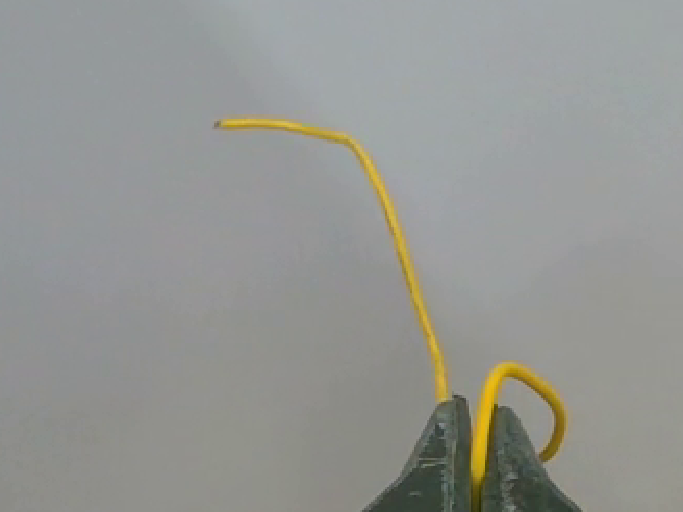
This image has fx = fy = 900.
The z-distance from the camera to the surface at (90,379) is 50.5 cm.
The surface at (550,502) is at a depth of 9.7 cm.
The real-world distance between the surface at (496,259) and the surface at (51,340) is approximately 23.8 cm.
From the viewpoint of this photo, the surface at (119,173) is 45.5 cm away.
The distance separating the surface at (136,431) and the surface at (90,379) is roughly 4.2 cm.
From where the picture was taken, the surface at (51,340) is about 49.2 cm away.
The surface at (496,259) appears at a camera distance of 49.6 cm.
